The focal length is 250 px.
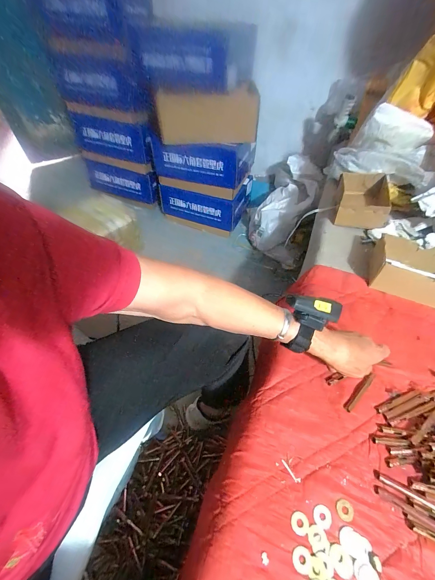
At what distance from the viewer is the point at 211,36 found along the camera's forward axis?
2.704ft

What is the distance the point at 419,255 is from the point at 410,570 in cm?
55.5

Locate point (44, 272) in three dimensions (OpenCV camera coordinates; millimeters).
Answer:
(-138, -14, 196)

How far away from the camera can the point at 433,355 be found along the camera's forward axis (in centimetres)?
45.5

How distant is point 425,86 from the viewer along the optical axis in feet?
2.182

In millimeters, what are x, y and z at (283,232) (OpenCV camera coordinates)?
(294, -255, 1105)

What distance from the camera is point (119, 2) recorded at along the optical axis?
93.0 centimetres

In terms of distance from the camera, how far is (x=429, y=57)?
619mm

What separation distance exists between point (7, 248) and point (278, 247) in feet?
3.591

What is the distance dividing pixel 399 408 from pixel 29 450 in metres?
0.492

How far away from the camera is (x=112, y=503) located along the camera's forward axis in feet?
1.411

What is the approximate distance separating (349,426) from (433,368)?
0.205m

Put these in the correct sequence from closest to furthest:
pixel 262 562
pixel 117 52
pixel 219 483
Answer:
pixel 262 562 → pixel 219 483 → pixel 117 52

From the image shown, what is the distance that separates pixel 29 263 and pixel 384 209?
0.748 meters

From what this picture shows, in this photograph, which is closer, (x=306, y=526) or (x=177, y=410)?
(x=306, y=526)

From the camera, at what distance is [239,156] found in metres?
1.138

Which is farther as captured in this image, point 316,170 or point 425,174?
point 316,170

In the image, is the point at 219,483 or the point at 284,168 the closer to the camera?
the point at 219,483

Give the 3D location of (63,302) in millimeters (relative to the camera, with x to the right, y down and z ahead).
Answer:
(-136, 11, 218)

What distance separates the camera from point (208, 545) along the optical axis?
11.92 inches

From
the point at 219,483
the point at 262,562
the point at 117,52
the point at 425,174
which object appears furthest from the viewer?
the point at 117,52

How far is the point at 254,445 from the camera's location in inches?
14.21

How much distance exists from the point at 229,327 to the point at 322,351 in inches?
5.33
